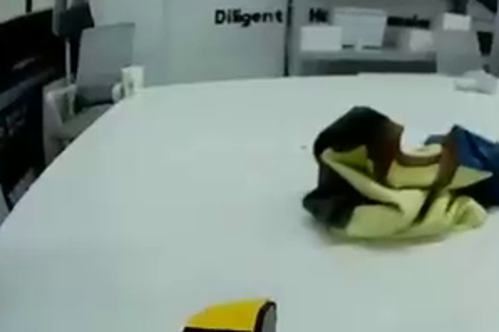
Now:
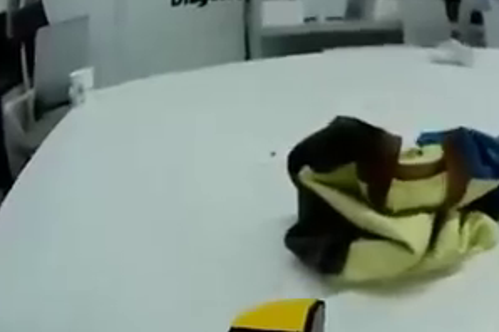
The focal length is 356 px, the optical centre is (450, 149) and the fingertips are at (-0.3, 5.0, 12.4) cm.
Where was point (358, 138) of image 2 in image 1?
[367, 122]
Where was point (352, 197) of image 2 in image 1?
[361, 172]
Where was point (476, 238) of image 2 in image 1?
[462, 217]
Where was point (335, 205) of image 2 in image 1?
[348, 178]
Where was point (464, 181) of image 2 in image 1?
[454, 167]
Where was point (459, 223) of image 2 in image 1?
[448, 202]
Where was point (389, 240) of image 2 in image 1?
[387, 205]
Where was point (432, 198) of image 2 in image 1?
[427, 180]
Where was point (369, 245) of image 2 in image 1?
[370, 210]
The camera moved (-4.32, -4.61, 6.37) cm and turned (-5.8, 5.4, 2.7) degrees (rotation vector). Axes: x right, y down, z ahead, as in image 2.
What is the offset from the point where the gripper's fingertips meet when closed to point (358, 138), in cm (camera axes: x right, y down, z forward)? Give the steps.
In image 1: (367, 122)
Lens distortion: small
Corrected for the turn = (367, 122) rotated by (5.8, -5.4, -2.7) degrees = (327, 89)
Shift in y = 89 - 138 = -49 px
Pixels from centre = 89 - 149 = -60 px
Depth = (focal length * move down - pixels from centre * move ahead) / shift = (356 * (-4.61) - (-60) * 6.37) / (-49) = (-1641.16 - (-382.2)) / (-49) = -1258.96 / (-49) = 25.7 cm
Right of the camera ~ -6.8 cm
Down from the camera ~ -0.8 cm
Offset = (right, down, depth) - fingertips = (-6.8, -0.8, 25.7) - (-0.3, 5.0, 12.4) = (-6.5, -5.8, 13.3) cm
Between the fingers? no
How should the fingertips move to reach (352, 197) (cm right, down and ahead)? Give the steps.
In image 1: (361, 172)
Lens distortion: small
Corrected for the turn = (361, 172) rotated by (5.8, -5.4, -2.7) degrees = (325, 141)
Shift in y = 141 - 197 = -56 px
Pixels from centre = 141 - 149 = -8 px
Depth = (focal length * move down - pixels from centre * move ahead) / shift = (356 * (-4.61) - (-8) * 6.37) / (-56) = (-1641.16 - (-50.96)) / (-56) = -1590.2 / (-56) = 28.4 cm
Right of the camera ~ -8.1 cm
Down from the camera ~ 3.9 cm
Offset = (right, down, depth) - fingertips = (-8.1, 3.9, 28.4) - (-0.3, 5.0, 12.4) = (-7.8, -1.1, 16.0) cm
Between the fingers? no
